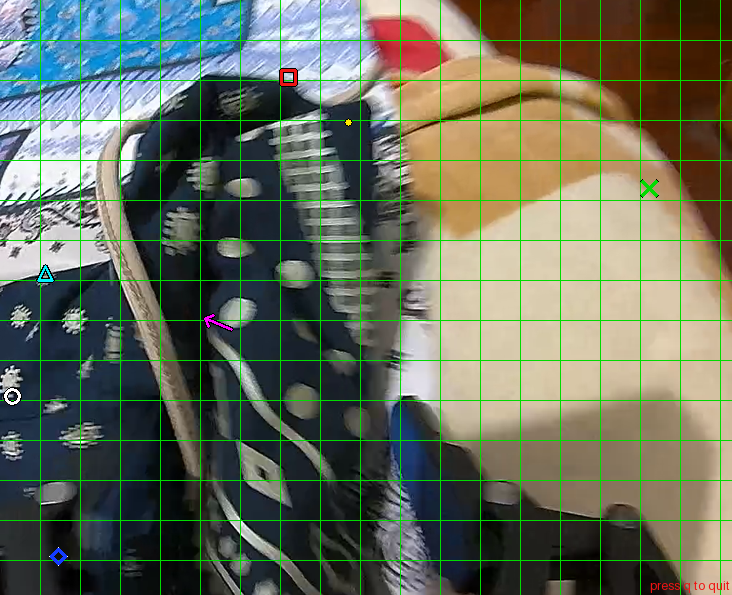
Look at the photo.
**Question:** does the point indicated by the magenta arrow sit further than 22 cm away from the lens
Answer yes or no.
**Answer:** no

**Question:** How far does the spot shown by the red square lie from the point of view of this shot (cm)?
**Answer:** 21.9 cm

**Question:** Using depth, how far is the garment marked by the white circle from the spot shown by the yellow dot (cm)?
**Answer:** 15.2 cm

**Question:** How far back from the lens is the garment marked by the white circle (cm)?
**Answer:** 12.5 cm

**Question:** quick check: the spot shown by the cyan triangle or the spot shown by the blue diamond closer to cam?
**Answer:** the spot shown by the blue diamond

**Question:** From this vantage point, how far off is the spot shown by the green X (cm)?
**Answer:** 15.5 cm

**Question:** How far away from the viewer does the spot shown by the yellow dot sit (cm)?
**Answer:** 11.3 cm

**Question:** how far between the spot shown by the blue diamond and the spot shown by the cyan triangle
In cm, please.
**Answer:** 15.6 cm

